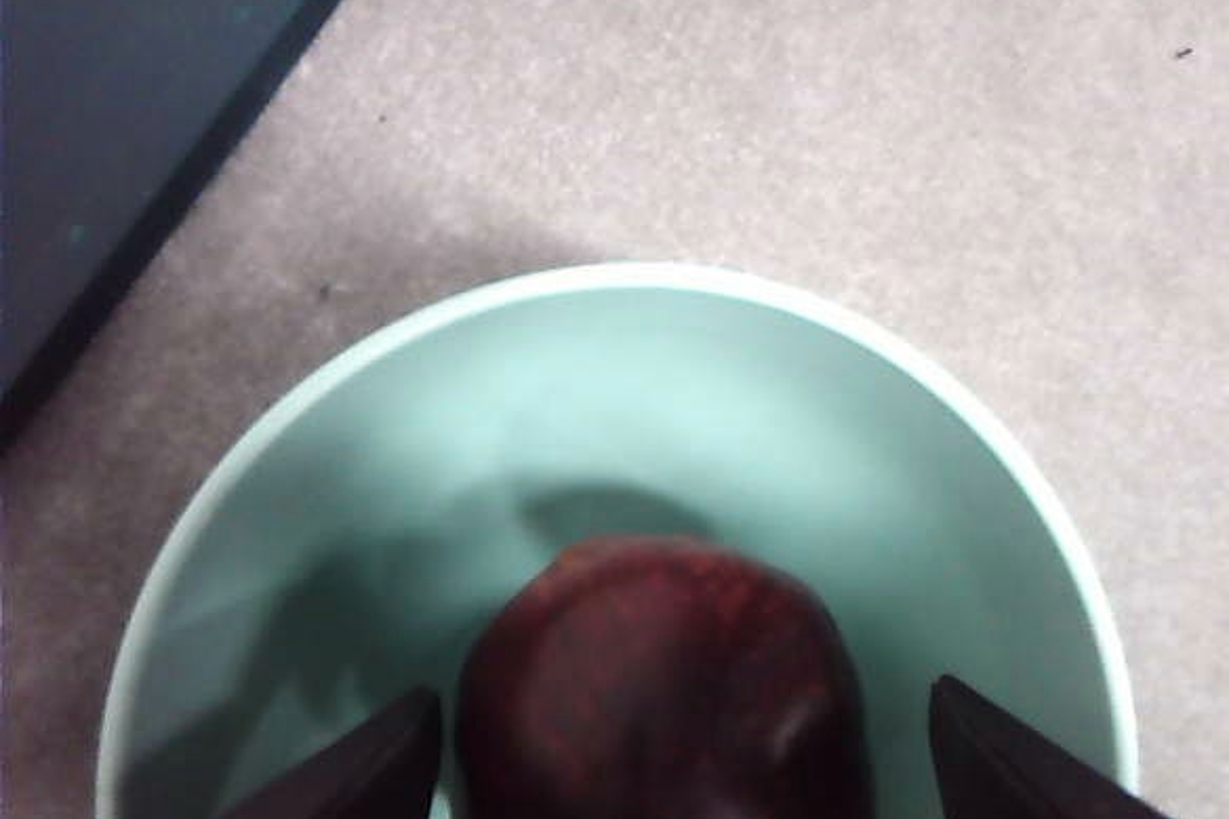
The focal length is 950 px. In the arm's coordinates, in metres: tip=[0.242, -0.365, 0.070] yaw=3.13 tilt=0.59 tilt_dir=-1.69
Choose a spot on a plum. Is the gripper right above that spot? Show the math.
Plum: at (663, 763)
Where the gripper would land: (697, 708)
Offset right in the image ≈ -0.005 m
Offset up in the image ≈ -0.006 m
Image right, in the arm's axes = (cos(yaw), sin(yaw)) = (cos(3.13), sin(3.13)) = (-1.000, 0.012)
Image up, in the arm's axes = (-sin(yaw), cos(yaw)) = (-0.012, -1.000)
Move = offset right × image right + offset up × image up = -0.005 × (-1.000, 0.012) + (-0.006) × (-0.012, -1.000) = (0.005, 0.006) m
Target = tip + move = (0.242, -0.365) + (0.005, 0.006) = (0.247, -0.359) m
Length of the move = √(0.005² + 0.006²) = 0.008 m
Lined up (within 0.02 m)? 0.008 < 0.02, so yes
